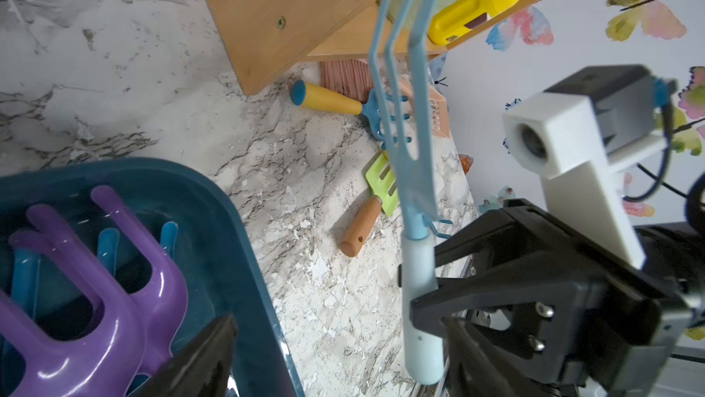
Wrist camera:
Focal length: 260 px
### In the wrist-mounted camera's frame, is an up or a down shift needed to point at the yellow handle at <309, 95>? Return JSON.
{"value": "up"}

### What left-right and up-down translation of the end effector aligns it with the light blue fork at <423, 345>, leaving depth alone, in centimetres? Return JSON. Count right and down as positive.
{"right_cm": 4.4, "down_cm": 4.4}

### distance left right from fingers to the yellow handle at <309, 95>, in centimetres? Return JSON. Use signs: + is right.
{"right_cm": -2.9}

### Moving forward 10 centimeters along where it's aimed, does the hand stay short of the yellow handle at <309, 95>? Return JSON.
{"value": true}

